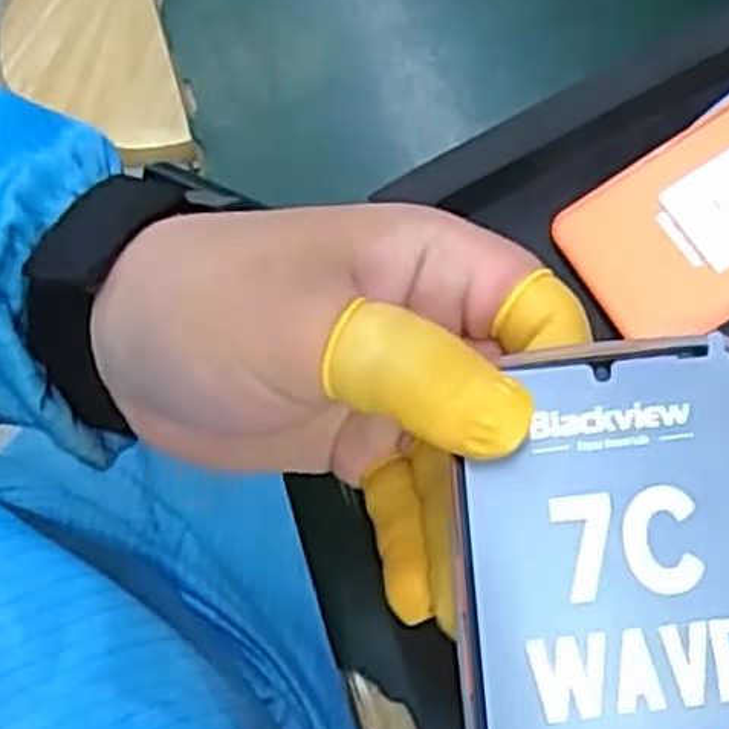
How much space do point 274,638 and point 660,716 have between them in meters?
0.23

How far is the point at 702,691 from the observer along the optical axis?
0.22m

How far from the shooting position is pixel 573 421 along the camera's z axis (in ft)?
0.78

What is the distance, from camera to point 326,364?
0.767 ft

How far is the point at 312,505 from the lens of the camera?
14.81 inches

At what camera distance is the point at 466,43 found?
0.45 metres

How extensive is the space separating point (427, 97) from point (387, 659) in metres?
0.24

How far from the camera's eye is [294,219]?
26.8 cm

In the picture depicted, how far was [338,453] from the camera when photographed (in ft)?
1.02

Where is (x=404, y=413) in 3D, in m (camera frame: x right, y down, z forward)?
(0.010, 0.010, 0.232)

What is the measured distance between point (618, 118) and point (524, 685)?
0.830 ft

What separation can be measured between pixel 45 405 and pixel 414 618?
0.369 feet

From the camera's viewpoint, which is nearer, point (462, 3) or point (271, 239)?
point (271, 239)

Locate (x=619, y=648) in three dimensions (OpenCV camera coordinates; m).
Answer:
(0.057, 0.062, 0.226)

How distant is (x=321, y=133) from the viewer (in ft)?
1.51

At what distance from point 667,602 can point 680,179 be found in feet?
0.66

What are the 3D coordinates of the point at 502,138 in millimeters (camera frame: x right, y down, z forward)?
(55, -91, 395)

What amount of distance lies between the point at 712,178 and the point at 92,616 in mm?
259

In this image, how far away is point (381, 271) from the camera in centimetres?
25.9
